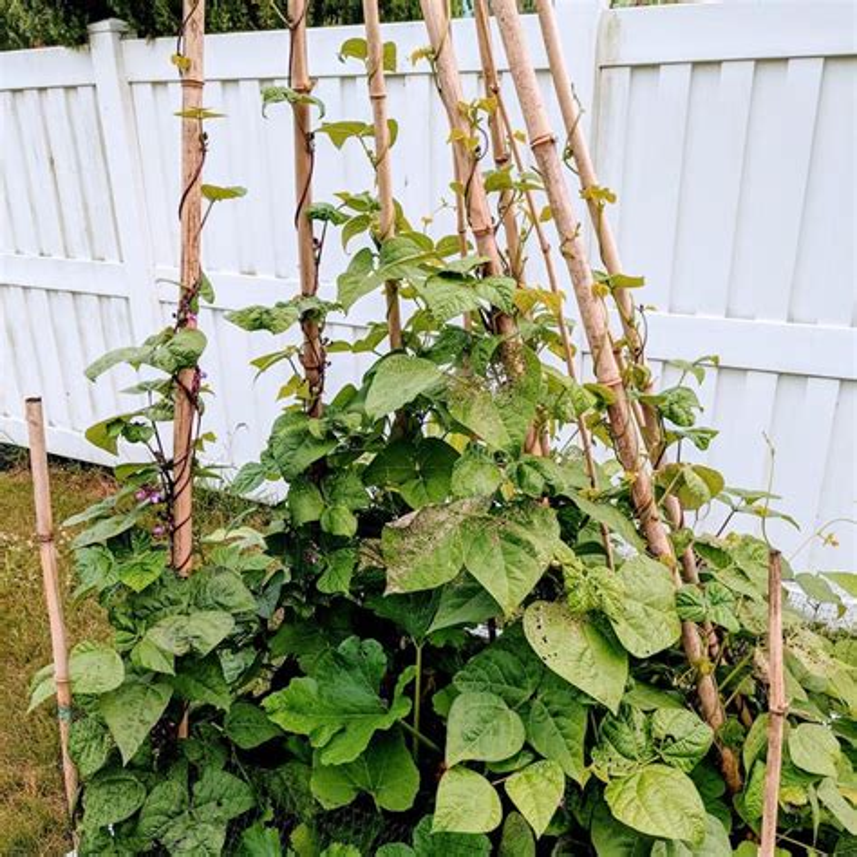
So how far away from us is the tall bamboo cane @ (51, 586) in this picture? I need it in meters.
1.94 m.

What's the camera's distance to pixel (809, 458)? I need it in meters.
2.88 m.

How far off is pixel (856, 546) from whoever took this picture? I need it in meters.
2.90 m.

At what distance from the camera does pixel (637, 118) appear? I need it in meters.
2.83 m.

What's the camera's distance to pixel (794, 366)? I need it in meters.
2.80 m.

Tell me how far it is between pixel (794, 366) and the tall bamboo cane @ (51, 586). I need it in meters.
1.65 m.

